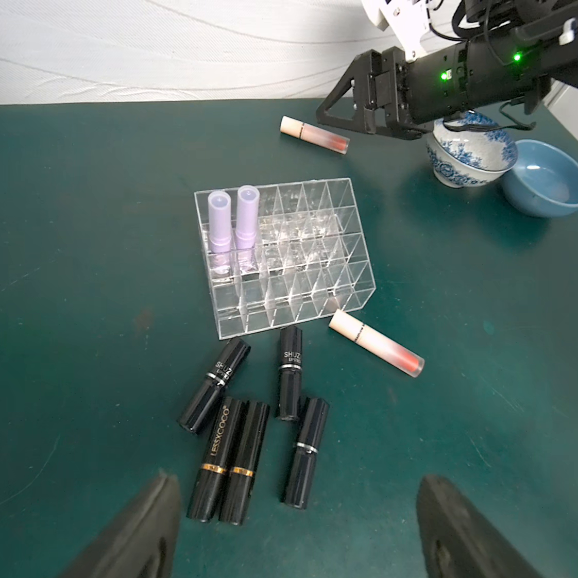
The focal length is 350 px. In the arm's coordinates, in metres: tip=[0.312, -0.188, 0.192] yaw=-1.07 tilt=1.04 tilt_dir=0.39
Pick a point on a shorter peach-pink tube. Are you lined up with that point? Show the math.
Shorter peach-pink tube: pixel (344, 323)
Where the gripper would land if lowered straight down: (254, 517)
Gap right in the image ≈ 0.073 m
Gap up in the image ≈ 0.145 m
Image right, in the arm's axes = (cos(yaw), sin(yaw)) = (cos(-1.07), sin(-1.07)) = (0.480, -0.877)
Image up, in the arm's axes = (-sin(yaw), cos(yaw)) = (0.877, 0.480)
Move = gap right · image right + gap up · image up = 0.073 · (0.480, -0.877) + 0.145 · (0.877, 0.480) = (0.162, 0.006) m
Goal = tip + move = (0.312, -0.188) + (0.162, 0.006) = (0.474, -0.182) m
Length of the move = √(0.162² + 0.006²) = 0.162 m
Lined up (within 0.02 m)? 0.162 ≥ 0.02, so no
